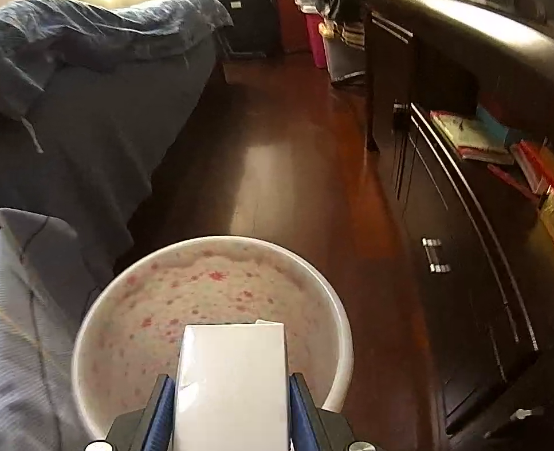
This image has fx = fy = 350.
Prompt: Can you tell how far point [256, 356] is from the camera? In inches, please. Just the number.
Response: 4.3

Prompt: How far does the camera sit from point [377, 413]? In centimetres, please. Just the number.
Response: 58.0

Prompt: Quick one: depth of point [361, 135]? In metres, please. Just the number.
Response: 1.406

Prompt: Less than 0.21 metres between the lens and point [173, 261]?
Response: No.

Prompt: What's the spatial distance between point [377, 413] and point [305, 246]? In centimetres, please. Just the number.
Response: 47.4

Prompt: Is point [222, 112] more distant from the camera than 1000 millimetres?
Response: Yes.

